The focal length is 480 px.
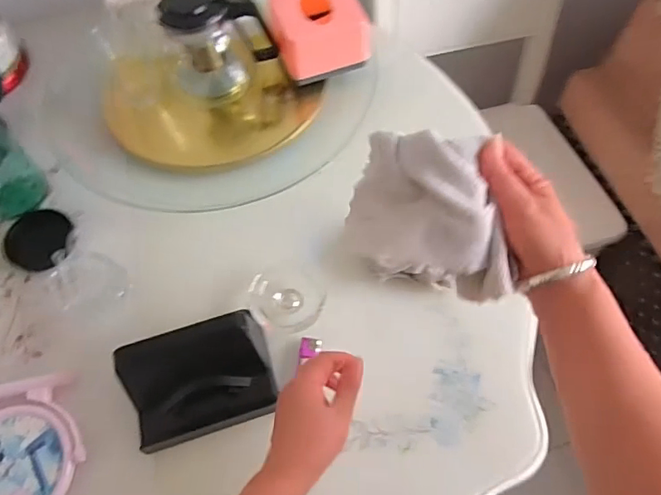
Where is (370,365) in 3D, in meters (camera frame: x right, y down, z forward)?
(0.045, 0.128, 0.527)

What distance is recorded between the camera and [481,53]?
1072 millimetres

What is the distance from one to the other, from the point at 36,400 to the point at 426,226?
0.44m

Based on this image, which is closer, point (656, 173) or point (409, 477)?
point (409, 477)

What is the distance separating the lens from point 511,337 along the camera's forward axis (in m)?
0.51

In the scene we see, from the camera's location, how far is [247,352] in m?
0.51

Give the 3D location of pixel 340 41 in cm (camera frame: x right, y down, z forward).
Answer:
(1.5, -28.4, 66.3)

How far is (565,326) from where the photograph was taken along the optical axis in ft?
1.06

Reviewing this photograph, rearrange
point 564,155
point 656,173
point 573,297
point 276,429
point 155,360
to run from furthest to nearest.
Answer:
point 564,155, point 656,173, point 155,360, point 276,429, point 573,297

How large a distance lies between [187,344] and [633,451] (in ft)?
1.27

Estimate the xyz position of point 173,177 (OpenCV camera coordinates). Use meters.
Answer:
(-0.220, -0.100, 0.691)

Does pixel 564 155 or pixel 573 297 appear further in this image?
pixel 564 155

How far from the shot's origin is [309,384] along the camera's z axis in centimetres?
39.7

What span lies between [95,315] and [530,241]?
467mm

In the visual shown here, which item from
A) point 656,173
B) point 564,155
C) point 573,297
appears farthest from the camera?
point 564,155

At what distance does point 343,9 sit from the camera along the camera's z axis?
0.65 m

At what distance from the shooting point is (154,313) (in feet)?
1.98

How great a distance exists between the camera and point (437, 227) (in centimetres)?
32.0

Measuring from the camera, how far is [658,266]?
36.71 inches

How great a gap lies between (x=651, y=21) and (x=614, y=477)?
2.877ft

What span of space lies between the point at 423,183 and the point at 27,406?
0.47 metres

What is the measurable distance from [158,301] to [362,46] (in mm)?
437

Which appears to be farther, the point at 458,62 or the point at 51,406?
the point at 458,62
